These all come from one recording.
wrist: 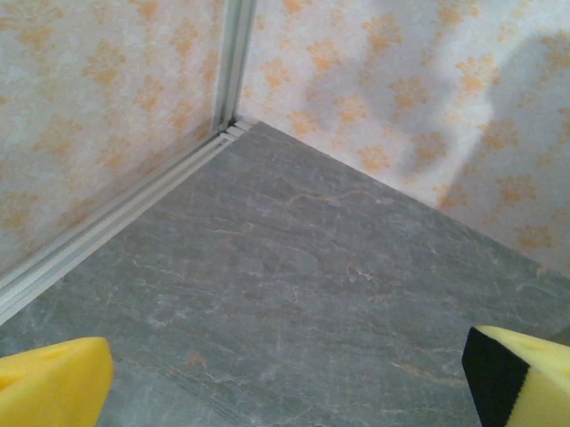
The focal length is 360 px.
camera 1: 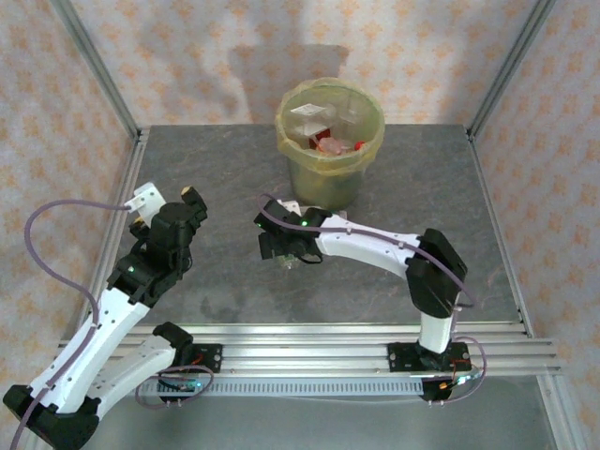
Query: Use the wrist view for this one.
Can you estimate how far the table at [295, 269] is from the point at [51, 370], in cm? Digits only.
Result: 39.9
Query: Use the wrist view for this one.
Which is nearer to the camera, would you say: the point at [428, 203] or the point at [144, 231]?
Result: point at [144, 231]
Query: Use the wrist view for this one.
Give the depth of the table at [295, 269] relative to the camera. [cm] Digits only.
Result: 46.5
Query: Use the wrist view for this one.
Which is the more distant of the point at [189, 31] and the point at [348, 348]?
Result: point at [189, 31]
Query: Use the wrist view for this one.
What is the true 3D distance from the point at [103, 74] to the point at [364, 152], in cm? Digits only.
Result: 41.6
